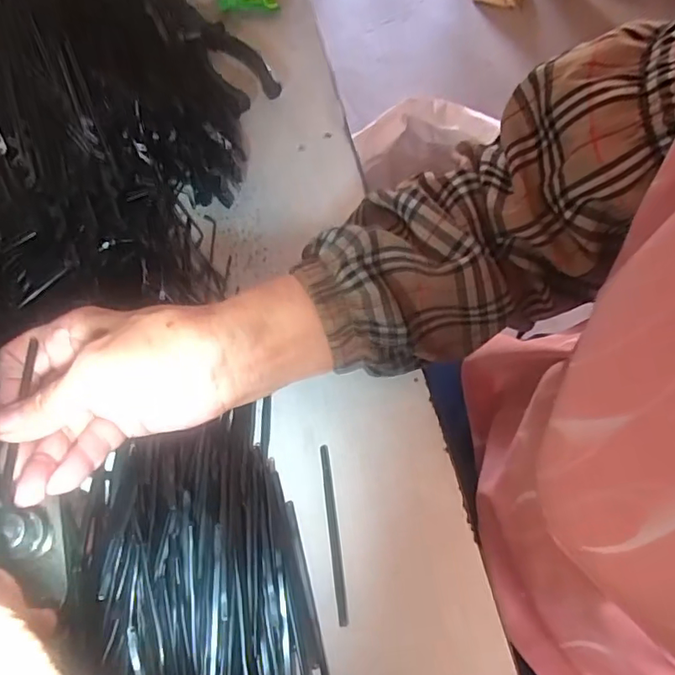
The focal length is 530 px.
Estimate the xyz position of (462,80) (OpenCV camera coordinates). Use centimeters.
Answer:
(39.9, -81.4, 181.3)

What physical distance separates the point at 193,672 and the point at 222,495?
3.52 inches

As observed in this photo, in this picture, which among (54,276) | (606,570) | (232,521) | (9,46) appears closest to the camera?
(606,570)

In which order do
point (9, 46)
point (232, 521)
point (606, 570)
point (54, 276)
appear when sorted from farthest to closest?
point (9, 46), point (54, 276), point (232, 521), point (606, 570)

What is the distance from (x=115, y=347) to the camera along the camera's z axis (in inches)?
9.85

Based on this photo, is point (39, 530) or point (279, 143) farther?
point (279, 143)

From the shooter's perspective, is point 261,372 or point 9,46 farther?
point 9,46

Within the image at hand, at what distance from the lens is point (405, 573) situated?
11.13 inches

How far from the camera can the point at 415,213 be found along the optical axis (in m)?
0.297

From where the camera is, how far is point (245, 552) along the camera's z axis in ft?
0.913

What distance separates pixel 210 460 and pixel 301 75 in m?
0.344

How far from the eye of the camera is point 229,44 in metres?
0.472

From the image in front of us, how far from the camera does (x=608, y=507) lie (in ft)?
0.821

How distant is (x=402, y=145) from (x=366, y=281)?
0.637 m

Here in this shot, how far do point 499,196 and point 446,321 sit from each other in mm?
74

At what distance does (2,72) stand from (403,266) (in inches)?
11.94

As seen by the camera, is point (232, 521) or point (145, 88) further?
point (145, 88)

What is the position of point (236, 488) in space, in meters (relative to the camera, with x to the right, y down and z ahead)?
(-0.058, 0.088, 0.297)

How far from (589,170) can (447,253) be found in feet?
0.249

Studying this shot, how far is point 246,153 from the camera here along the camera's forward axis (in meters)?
0.417

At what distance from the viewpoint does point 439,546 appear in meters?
0.290

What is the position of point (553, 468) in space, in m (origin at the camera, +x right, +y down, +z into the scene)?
(0.115, 0.071, 0.280)

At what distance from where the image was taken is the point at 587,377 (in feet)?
0.846
